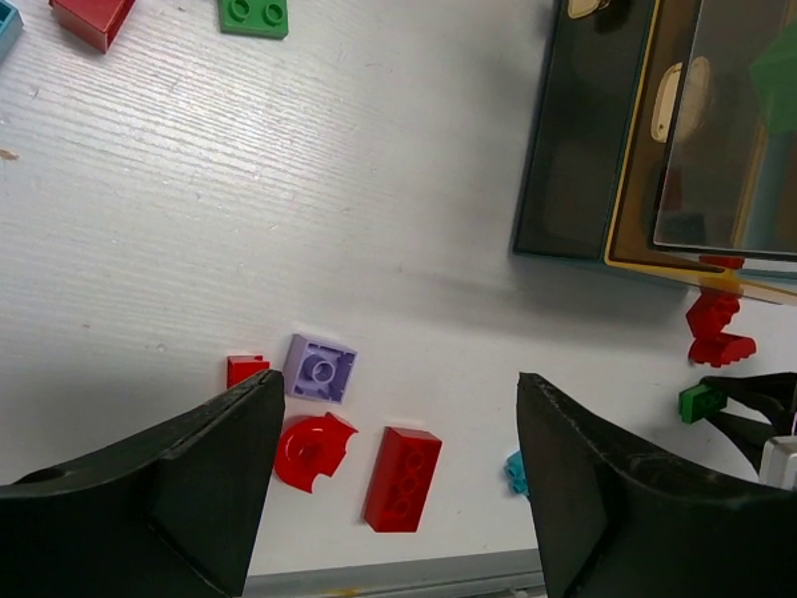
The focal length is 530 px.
Prompt: Say right or left: where are the gripper jaws relative to the purple brick at 320,369 in the photo?
Response: right

Prompt: Relative to the purple brick at 320,369, is the long red brick at 403,477 up or down in the image?
Response: down

Prompt: Is the gripper's fingertip position short of the purple brick at 320,369 after moving 4 centimeters forward?
Response: Yes

